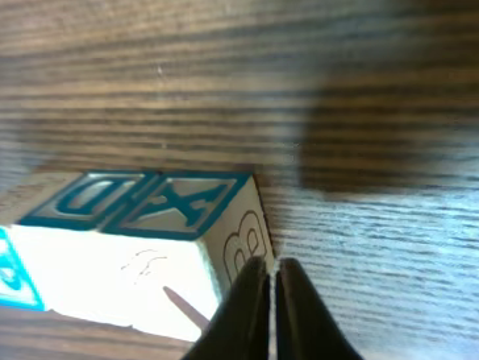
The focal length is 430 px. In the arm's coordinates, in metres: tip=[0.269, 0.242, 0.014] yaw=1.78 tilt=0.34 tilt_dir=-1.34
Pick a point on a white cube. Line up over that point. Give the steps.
White cube: at (113, 247)
Spot straight below the gripper: (298, 219)
Gap right in the picture ≈ -0.037 m
Gap up in the picture ≈ 0.003 m
Picture right, in the arm's axes = (cos(yaw), sin(yaw)) = (cos(1.78), sin(1.78)) = (-0.208, 0.978)
Picture up, in the arm's axes = (-sin(yaw), cos(yaw)) = (-0.978, -0.208)
Move = gap right × picture right + gap up × picture up = -0.037 × (-0.208, 0.978) + 0.003 × (-0.978, -0.208) = (0.005, -0.037) m
New position = tip + move = (0.269, 0.242) + (0.005, -0.037) = (0.274, 0.205) m
Distance to move = √(0.005² + (-0.037)²) = 0.037 m
Lined up before the move (within 0.02 m)? 0.037 ≥ 0.02, so no
